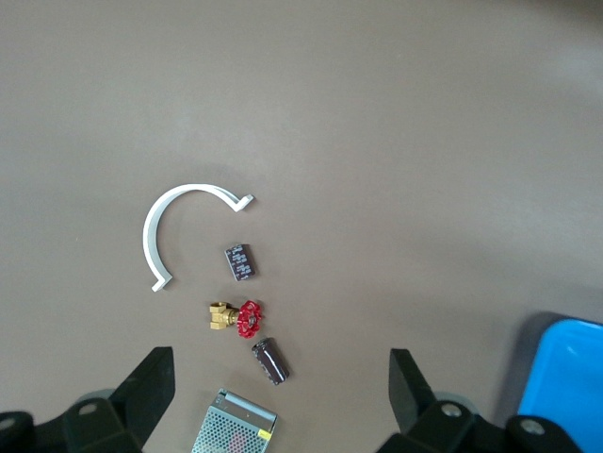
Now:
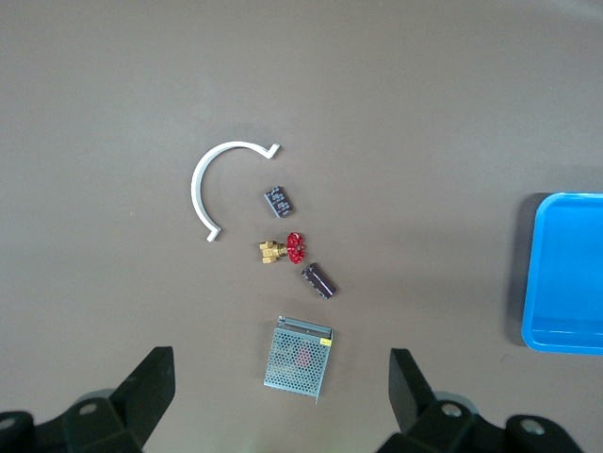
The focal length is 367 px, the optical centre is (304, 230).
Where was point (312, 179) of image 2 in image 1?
[283, 243]
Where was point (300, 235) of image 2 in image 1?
[258, 304]
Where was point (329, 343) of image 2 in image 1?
[268, 436]
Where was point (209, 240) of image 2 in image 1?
[154, 289]
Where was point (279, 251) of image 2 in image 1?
[230, 319]
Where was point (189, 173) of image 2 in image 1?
[146, 209]
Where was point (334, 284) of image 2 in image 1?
[289, 367]
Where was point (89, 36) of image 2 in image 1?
[63, 35]
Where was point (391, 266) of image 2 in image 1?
[358, 360]
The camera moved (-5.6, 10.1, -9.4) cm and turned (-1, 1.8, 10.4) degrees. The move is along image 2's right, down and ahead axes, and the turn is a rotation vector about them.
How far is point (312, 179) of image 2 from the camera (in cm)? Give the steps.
Match in image 1: (283, 243)
Lens distortion: small
Without the rotation = (283, 243) rotated by (1, -1.8, -10.4) degrees = (274, 241)
Parallax in y = 241 - 179 = 62 px
Pixels from centre = 241 - 230 = 11 px
Depth = (focal length * move down - pixels from centre * move ahead) / parallax = (367 * 10.1 - 11 * (-9.4)) / 62 = (3706.7 - (-103.4)) / 62 = 3810.1 / 62 = 61.5 cm
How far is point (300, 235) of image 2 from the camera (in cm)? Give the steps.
Match in image 1: (258, 304)
Lens distortion: small
Without the rotation = (258, 304) rotated by (1, -1.8, -10.4) degrees = (260, 306)
Parallax in y = 306 - 235 = 71 px
Pixels from centre = 306 - 230 = 76 px
Depth = (focal length * move down - pixels from centre * move ahead) / parallax = (367 * 10.1 - 76 * (-9.4)) / 71 = (3706.7 - (-714.4)) / 71 = 4421.1 / 71 = 62.3 cm
